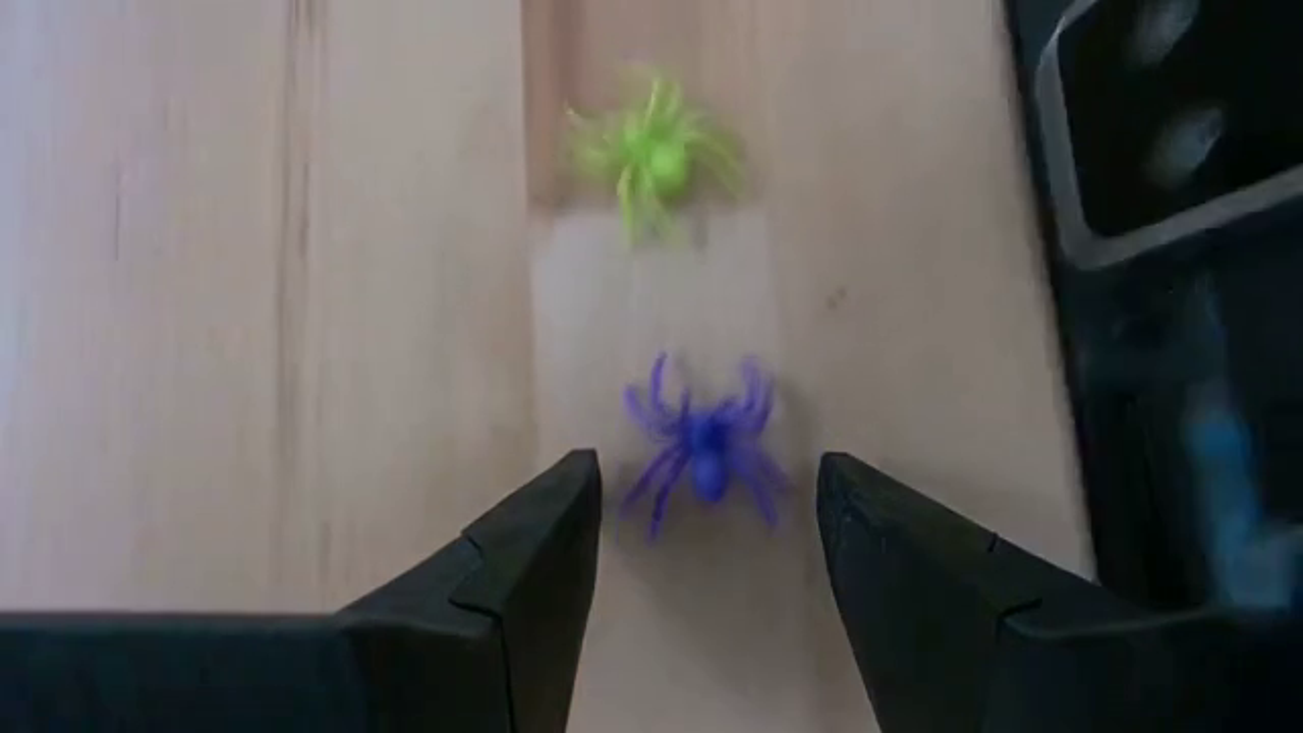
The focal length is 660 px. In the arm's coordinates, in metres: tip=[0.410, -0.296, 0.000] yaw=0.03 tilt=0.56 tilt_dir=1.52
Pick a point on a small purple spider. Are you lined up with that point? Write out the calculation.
Small purple spider: at (707, 438)
Going straight down, the gripper lands at: (712, 488)
Error right in the picture ≈ -0.001 m
Error up in the picture ≈ 0.008 m
Picture right, in the arm's axes = (cos(yaw), sin(yaw)) = (cos(0.03), sin(0.03)) = (1.000, 0.030)
Picture up, in the arm's axes = (-sin(yaw), cos(yaw)) = (-0.030, 1.000)
Move = error right × picture right + error up × picture up = -0.001 × (1.000, 0.030) + 0.008 × (-0.030, 1.000) = (-0.001, 0.008) m
Target = tip + move = (0.410, -0.296) + (-0.001, 0.008) = (0.409, -0.288) m
Distance to move = √((-0.001)² + 0.008²) = 0.008 m
Lined up (within 0.02 m)? 0.008 < 0.02, so yes
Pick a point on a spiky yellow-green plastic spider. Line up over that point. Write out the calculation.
Spiky yellow-green plastic spider: at (644, 149)
Going straight down, the gripper lands at: (712, 488)
Error right in the picture ≈ -0.012 m
Error up in the picture ≈ 0.062 m
Picture right, in the arm's axes = (cos(yaw), sin(yaw)) = (cos(0.03), sin(0.03)) = (1.000, 0.030)
Picture up, in the arm's axes = (-sin(yaw), cos(yaw)) = (-0.030, 1.000)
Move = error right × picture right + error up × picture up = -0.012 × (1.000, 0.030) + 0.062 × (-0.030, 1.000) = (-0.014, 0.062) m
Target = tip + move = (0.410, -0.296) + (-0.014, 0.062) = (0.396, -0.234) m
Distance to move = √((-0.014)² + 0.062²) = 0.064 m
Lined up already (within 0.02 m)? 0.064 ≥ 0.02, so no
